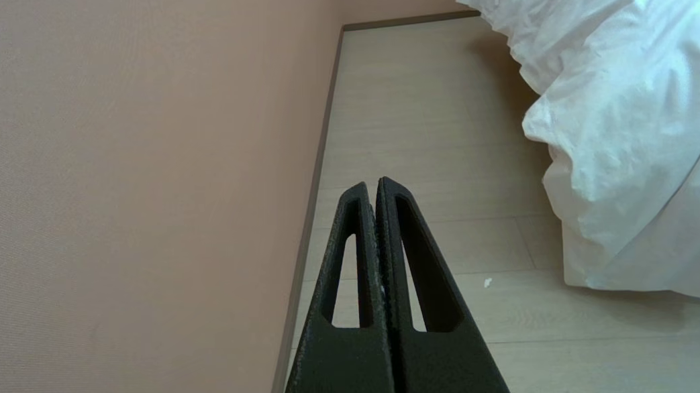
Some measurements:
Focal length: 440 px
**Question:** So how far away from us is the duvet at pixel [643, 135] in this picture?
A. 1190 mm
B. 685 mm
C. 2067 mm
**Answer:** B. 685 mm

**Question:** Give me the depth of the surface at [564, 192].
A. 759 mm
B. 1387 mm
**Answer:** A. 759 mm

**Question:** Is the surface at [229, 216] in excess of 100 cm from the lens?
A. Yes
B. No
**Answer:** B. No

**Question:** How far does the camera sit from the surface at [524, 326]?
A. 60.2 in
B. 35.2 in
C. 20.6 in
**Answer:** B. 35.2 in

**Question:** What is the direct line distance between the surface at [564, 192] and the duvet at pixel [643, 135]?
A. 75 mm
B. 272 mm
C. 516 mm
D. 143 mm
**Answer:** D. 143 mm

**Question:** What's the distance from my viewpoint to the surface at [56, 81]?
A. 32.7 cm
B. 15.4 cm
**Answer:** A. 32.7 cm

